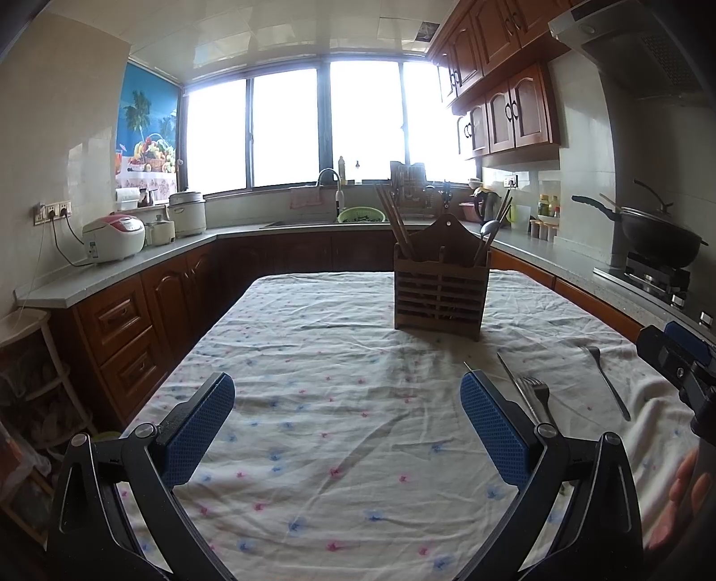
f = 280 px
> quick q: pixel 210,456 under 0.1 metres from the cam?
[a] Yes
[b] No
b
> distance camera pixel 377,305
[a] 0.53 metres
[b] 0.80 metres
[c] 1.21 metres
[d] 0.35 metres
a
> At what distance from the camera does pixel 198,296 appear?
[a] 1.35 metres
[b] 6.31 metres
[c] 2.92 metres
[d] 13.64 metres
a
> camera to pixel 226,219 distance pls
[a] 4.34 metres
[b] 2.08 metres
b
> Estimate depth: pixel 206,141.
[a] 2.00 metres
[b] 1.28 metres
a
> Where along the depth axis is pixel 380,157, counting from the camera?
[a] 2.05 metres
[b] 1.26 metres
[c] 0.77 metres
a
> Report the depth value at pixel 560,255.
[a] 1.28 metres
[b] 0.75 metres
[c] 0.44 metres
b
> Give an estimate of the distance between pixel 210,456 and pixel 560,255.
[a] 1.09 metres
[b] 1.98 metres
a
